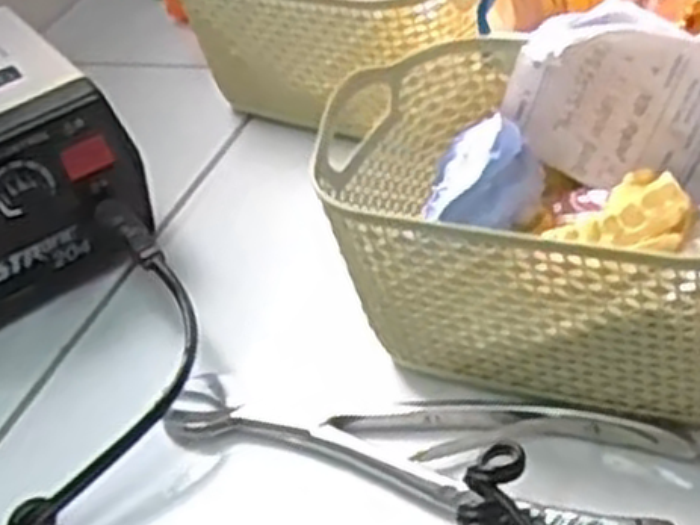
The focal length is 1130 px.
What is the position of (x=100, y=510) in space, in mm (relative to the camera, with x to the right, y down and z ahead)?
(-88, 88, 407)

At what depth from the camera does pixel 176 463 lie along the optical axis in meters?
0.422

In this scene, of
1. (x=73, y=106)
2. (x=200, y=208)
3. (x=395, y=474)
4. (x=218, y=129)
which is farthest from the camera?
(x=218, y=129)

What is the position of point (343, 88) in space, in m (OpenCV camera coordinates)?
(-0.002, -0.063, 0.417)

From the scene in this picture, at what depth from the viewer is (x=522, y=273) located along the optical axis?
1.151ft

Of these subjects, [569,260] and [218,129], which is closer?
[569,260]

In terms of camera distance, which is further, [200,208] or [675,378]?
[200,208]

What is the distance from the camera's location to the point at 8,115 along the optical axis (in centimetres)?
46.6

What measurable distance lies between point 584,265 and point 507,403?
73mm

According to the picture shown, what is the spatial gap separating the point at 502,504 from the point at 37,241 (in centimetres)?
24.1

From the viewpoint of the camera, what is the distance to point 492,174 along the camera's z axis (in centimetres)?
40.3

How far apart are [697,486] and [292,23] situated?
0.920 ft

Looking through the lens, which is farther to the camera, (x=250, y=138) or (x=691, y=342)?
(x=250, y=138)

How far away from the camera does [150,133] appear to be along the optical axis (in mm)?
634

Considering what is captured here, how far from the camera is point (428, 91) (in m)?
0.450

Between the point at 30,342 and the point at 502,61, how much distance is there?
0.742ft

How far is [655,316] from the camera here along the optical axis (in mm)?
338

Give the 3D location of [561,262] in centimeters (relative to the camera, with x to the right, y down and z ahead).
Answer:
(6.4, 0.0, 34.1)

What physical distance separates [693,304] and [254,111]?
0.303 metres

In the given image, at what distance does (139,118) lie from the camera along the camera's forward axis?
640 millimetres

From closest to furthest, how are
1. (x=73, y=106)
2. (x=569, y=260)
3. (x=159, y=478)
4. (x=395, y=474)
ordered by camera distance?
(x=569, y=260), (x=395, y=474), (x=159, y=478), (x=73, y=106)

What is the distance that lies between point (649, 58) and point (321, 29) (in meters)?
0.166

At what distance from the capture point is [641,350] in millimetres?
352
